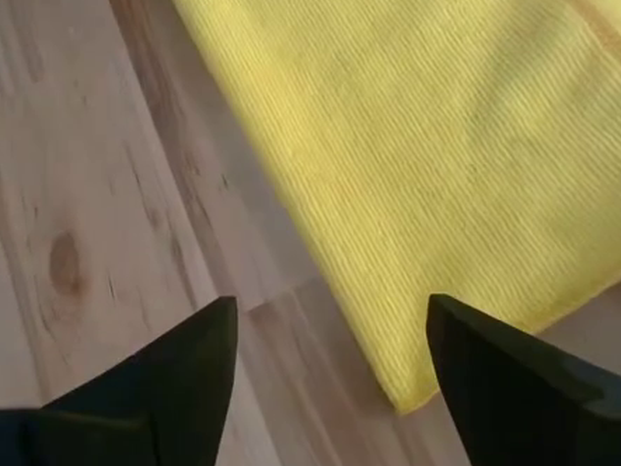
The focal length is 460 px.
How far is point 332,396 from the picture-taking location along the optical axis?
0.171 metres

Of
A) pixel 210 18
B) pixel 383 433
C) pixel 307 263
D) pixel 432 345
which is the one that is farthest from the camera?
pixel 210 18

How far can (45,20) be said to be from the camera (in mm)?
251

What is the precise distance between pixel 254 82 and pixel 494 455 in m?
0.175

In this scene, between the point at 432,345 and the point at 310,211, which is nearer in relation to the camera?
the point at 432,345

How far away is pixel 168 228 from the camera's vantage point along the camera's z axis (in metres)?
0.202

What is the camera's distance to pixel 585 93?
169 millimetres

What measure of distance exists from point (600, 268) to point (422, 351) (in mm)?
66

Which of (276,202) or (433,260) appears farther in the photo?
(276,202)

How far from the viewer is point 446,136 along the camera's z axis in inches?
7.10

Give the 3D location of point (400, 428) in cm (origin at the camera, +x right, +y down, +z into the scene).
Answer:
(3.2, 7.1, 16.4)

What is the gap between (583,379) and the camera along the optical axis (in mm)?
66

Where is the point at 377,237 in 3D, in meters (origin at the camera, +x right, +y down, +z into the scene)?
(0.026, 0.002, 0.177)

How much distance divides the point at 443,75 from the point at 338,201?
0.067 meters

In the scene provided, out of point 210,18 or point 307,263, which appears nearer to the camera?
point 307,263

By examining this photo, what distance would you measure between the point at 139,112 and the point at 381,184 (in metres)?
0.126

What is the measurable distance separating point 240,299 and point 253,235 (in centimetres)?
2.8

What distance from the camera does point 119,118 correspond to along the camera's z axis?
223 millimetres

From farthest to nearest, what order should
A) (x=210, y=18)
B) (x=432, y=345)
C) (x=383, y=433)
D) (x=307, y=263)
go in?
(x=210, y=18), (x=307, y=263), (x=383, y=433), (x=432, y=345)

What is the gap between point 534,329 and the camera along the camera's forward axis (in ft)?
0.519

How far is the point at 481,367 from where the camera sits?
0.081 metres

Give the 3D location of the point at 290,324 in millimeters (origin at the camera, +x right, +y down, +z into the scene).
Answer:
(-8, 37, 181)

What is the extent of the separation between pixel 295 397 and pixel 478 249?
89 millimetres
